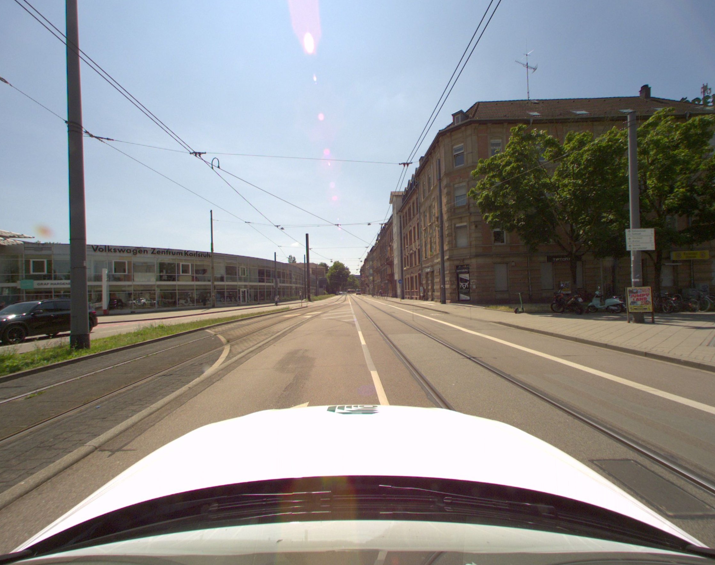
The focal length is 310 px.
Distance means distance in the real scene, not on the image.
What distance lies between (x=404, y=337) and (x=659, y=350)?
588cm

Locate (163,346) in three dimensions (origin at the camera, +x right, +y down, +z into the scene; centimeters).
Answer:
(-583, 192, 909)

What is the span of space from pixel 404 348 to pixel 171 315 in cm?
2778

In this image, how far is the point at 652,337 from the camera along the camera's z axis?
833 centimetres

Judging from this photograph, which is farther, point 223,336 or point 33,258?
point 33,258

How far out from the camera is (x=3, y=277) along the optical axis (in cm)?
2935

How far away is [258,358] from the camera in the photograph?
7.08 metres

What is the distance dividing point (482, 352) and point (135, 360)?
8.35m

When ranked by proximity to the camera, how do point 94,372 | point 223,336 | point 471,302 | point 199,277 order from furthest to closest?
point 199,277, point 471,302, point 223,336, point 94,372

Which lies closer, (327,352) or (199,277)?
(327,352)

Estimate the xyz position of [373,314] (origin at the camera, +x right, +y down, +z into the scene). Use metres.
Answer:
(1.02, 2.06, 20.16)

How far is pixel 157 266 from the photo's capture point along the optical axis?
35962 mm

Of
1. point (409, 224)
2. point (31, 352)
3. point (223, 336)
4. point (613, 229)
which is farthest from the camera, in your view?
point (409, 224)

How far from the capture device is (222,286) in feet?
141

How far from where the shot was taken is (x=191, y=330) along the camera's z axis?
485 inches

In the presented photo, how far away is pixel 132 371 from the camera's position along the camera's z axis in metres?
6.18

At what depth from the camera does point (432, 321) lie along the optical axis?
1536 centimetres

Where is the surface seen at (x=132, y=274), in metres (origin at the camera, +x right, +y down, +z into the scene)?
(-24.80, -0.88, 33.31)

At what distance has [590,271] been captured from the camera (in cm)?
2695

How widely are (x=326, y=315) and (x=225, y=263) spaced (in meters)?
27.8

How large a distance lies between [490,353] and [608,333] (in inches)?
188

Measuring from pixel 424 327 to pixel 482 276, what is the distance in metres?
15.9
